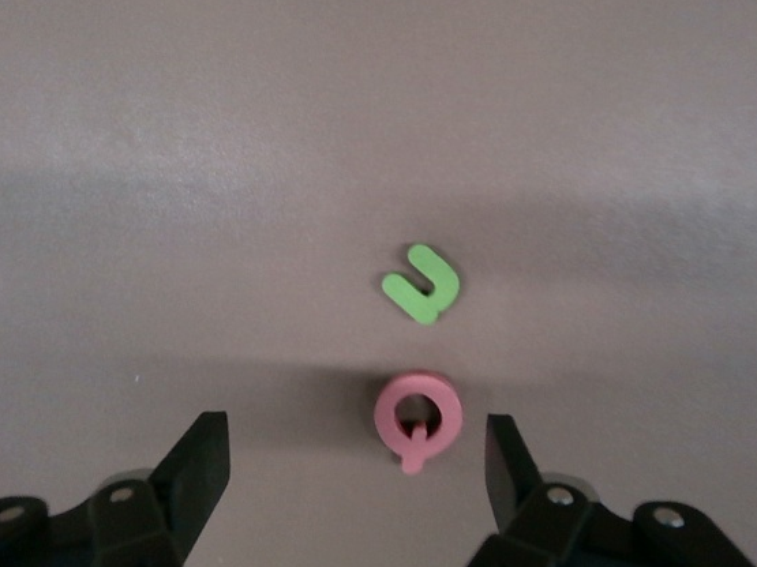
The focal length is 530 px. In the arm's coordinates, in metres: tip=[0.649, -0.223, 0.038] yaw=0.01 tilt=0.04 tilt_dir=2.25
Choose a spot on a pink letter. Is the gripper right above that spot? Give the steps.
Pink letter: pixel (418, 417)
Going straight down, the gripper lands at: (365, 404)
Gap right in the image ≈ 0.021 m
Gap up in the image ≈ -0.006 m
Image right, in the arm's axes = (cos(yaw), sin(yaw)) = (cos(0.01), sin(0.01)) = (1.000, 0.010)
Image up, in the arm's axes = (-sin(yaw), cos(yaw)) = (-0.010, 1.000)
Move = gap right × image right + gap up × image up = 0.021 × (1.000, 0.010) + (-0.006) × (-0.010, 1.000) = (0.021, -0.006) m
Goal = tip + move = (0.649, -0.223) + (0.021, -0.006) = (0.670, -0.229) m
Length of the move = √(0.021² + (-0.006)²) = 0.022 m
Lined up (within 0.02 m)? 0.022 ≥ 0.02, so no
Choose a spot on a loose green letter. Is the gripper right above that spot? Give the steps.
Loose green letter: pixel (445, 285)
Going straight down, the gripper lands at: (365, 404)
Gap right in the image ≈ 0.031 m
Gap up in the image ≈ 0.047 m
Image right, in the arm's axes = (cos(yaw), sin(yaw)) = (cos(0.01), sin(0.01)) = (1.000, 0.010)
Image up, in the arm's axes = (-sin(yaw), cos(yaw)) = (-0.010, 1.000)
Move = gap right × image right + gap up × image up = 0.031 × (1.000, 0.010) + 0.047 × (-0.010, 1.000) = (0.031, 0.047) m
Goal = tip + move = (0.649, -0.223) + (0.031, 0.047) = (0.680, -0.176) m
Length of the move = √(0.031² + 0.047²) = 0.056 m
Lined up (within 0.02 m)? 0.056 ≥ 0.02, so no
